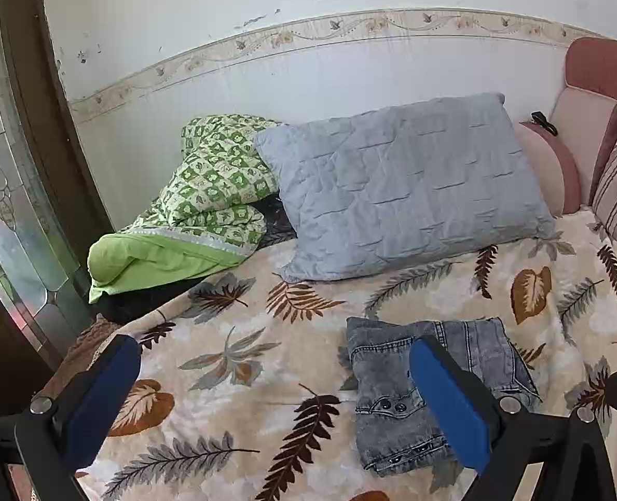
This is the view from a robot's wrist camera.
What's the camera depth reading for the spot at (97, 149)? Approximately 40.9 inches
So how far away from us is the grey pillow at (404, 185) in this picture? Approximately 25.7 inches
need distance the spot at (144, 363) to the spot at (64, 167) Approximately 33.5 inches
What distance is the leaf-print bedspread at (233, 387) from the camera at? Approximately 17.5 inches
